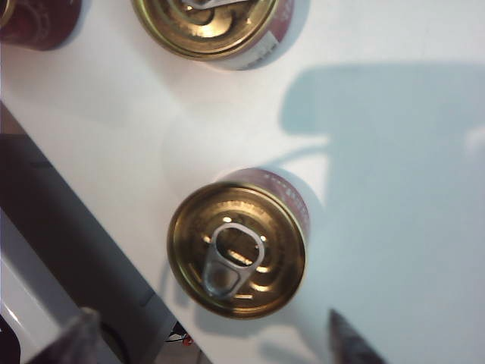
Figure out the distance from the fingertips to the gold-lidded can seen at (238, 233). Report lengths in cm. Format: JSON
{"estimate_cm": 3.5}
